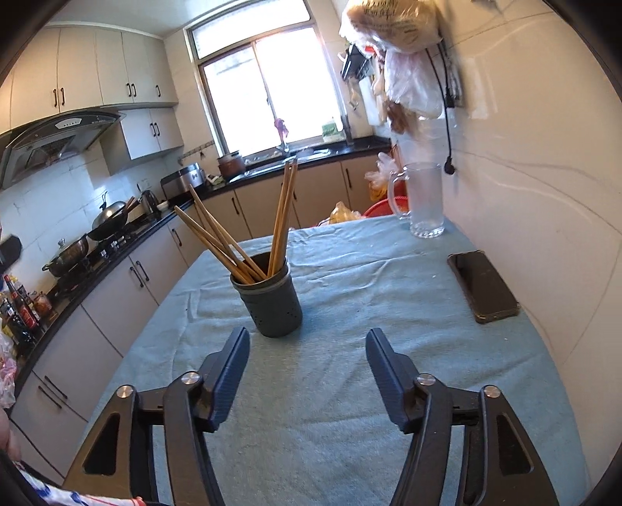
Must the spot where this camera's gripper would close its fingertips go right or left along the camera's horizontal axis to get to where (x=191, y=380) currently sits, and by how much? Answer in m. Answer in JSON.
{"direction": "left", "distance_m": 0.042}

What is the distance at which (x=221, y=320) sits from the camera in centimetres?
39.9

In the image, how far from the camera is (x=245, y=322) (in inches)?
14.96

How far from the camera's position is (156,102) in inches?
51.34

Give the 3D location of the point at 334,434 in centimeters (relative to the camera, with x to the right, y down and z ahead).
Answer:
(2.8, 16.7, 19.8)

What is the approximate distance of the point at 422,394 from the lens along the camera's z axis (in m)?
0.067

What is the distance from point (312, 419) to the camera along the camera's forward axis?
21.9cm

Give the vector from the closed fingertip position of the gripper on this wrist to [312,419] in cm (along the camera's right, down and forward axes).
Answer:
(0.5, 12.4, 8.9)

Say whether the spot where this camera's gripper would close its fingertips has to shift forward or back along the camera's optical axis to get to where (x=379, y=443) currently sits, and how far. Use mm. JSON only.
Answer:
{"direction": "forward", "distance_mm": 47}

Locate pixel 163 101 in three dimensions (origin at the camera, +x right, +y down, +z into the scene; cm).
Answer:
(-121.4, -141.4, 137.1)

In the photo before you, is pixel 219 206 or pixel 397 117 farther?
pixel 219 206

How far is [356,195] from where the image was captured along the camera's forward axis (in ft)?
4.797

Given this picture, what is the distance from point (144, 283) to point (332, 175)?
127.0 cm

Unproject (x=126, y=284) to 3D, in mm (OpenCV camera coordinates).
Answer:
(-889, 77, 930)

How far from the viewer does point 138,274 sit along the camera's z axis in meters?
1.018

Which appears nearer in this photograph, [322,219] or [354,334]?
[354,334]

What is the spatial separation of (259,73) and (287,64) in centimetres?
25.7

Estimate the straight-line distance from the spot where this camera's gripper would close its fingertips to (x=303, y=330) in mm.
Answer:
215

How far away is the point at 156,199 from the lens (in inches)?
64.40

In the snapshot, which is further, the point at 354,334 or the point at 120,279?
the point at 120,279

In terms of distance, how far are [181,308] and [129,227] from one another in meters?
1.248

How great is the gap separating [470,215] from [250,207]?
1365 mm

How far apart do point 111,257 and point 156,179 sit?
1264 mm

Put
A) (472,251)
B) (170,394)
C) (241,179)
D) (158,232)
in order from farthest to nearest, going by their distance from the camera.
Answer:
(241,179), (158,232), (472,251), (170,394)

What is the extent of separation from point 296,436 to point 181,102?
8.143 feet

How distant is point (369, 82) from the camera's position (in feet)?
3.715

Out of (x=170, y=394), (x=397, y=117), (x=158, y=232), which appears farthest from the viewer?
(x=158, y=232)
